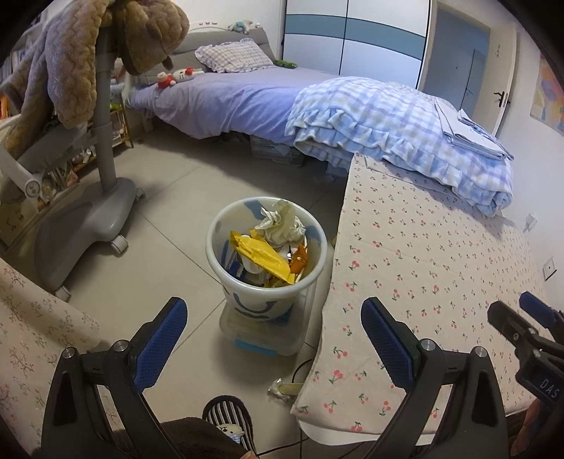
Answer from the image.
<question>Work out how far the purple sheet near x=226, y=99 is from the camera's viewpoint. I need it in millimetres.</question>
<answer>about 772 mm</answer>
<question>Work out how far the cherry-pattern cloth near x=441, y=268 is from the camera's viewpoint. I need it in millimetres.</question>
<answer>about 303 mm</answer>
<question>Work out how far the yellow wrapper near x=261, y=252 is from the camera's viewpoint. I need it in millimetres.</question>
<answer>about 326 mm</answer>
<question>Work out how far pixel x=224, y=382 is from the camera's viewpoint. I need it in millimetres.</question>
<answer>about 430 mm</answer>
<question>Work out how far the crumpled white paper near x=280, y=226 is from the camera's viewpoint. I need it in millimetres.</question>
<answer>about 352 mm</answer>
